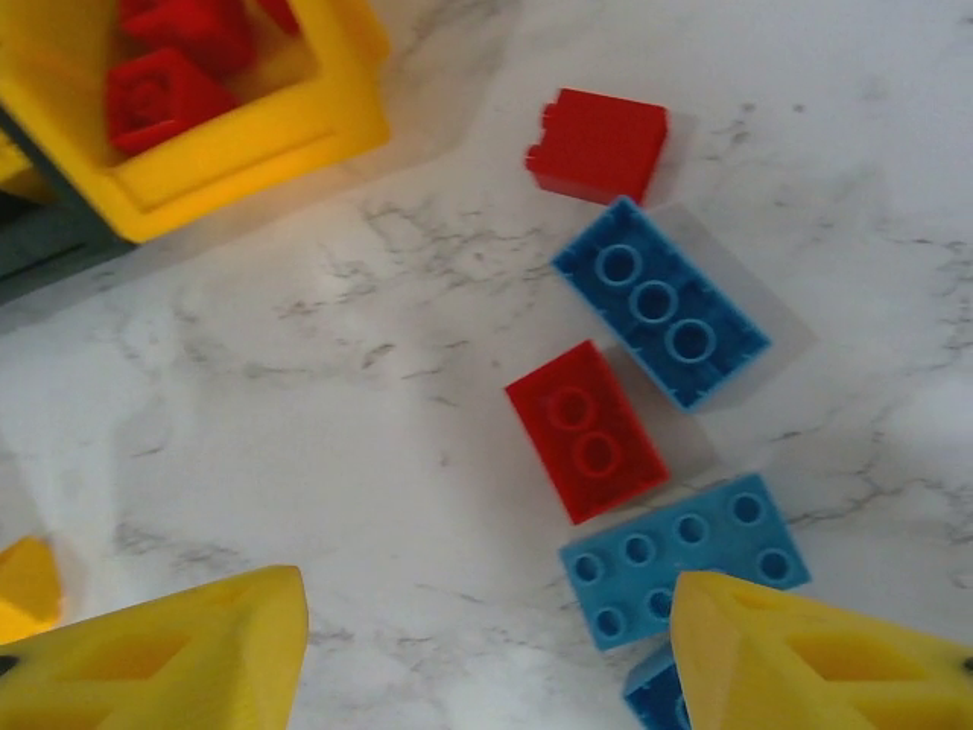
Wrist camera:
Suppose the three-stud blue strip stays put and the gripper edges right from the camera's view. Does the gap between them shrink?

yes

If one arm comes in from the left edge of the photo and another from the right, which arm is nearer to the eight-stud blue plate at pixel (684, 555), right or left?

right

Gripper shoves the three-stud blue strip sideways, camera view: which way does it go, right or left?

right

